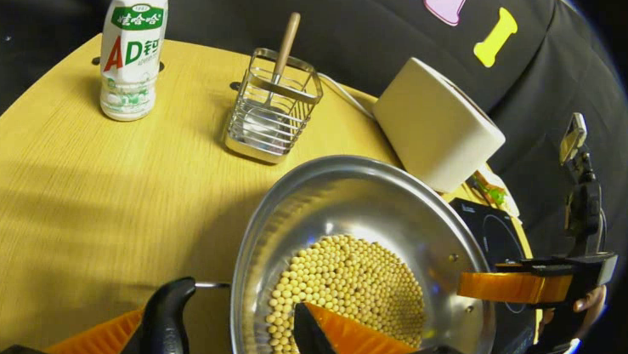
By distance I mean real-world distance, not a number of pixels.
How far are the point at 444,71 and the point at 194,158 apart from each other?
85.2 centimetres

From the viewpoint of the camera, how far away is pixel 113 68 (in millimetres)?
185

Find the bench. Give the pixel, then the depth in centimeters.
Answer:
(45, 214), 13.3 centimeters

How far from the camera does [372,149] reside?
46.4 centimetres

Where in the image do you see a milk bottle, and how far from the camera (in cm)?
[133, 45], 17.8 cm

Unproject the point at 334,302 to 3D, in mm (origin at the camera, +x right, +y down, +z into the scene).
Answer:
(25, 124, 223)

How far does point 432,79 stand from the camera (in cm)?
41.1

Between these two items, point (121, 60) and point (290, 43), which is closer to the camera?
point (121, 60)

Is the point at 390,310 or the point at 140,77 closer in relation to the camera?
the point at 140,77

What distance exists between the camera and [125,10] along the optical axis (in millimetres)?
148

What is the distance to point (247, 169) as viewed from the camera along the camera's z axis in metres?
0.285

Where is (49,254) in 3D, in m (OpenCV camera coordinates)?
(-0.180, 0.063, 0.118)

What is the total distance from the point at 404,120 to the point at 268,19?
384 millimetres

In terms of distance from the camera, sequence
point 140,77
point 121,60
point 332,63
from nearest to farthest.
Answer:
point 121,60 → point 140,77 → point 332,63

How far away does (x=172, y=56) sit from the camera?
1.281 feet

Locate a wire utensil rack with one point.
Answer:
[273, 105]

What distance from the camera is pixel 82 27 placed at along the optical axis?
1.096 feet

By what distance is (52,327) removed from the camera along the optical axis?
8.8 cm

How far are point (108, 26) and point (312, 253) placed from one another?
0.301m

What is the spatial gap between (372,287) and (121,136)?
30.9 centimetres

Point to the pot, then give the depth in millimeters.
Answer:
[368,214], 294 millimeters
